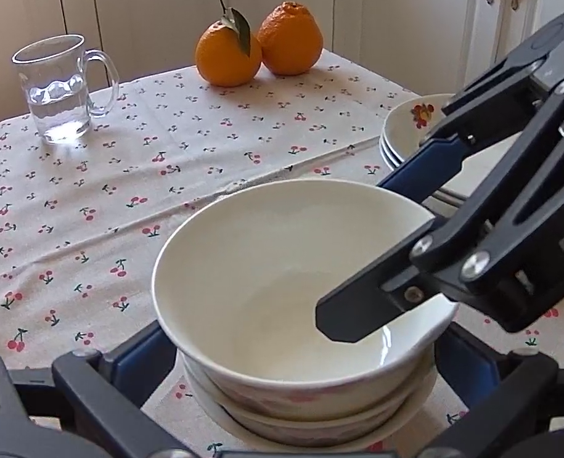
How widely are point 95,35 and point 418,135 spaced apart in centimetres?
99.3

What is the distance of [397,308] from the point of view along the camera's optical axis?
0.122 metres

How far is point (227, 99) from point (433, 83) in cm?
84.4

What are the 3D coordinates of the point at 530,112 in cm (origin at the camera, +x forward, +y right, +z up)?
(15.2, 9.4, 4.4)

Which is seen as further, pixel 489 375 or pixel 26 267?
pixel 26 267

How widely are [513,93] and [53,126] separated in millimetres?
428

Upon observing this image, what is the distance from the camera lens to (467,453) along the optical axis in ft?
0.196

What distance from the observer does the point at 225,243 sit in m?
0.191

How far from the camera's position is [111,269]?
0.984ft

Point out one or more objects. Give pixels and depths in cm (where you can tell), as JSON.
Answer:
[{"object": "glass mug", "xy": [60, 89]}, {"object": "plates", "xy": [410, 129]}, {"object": "cherry cloth", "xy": [65, 223], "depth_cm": 33.6}, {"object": "white bowl", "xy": [275, 271], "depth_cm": 19.9}]

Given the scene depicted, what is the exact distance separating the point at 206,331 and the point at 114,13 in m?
1.139

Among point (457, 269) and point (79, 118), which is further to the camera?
point (79, 118)

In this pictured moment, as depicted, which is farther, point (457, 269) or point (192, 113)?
point (192, 113)

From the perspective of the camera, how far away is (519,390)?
78 mm

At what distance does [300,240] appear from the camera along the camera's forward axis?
202mm

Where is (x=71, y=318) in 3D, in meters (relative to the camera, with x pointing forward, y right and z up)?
(0.266, -0.134, -0.057)

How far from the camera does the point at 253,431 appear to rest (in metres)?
0.144

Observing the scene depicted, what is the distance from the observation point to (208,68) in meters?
0.504
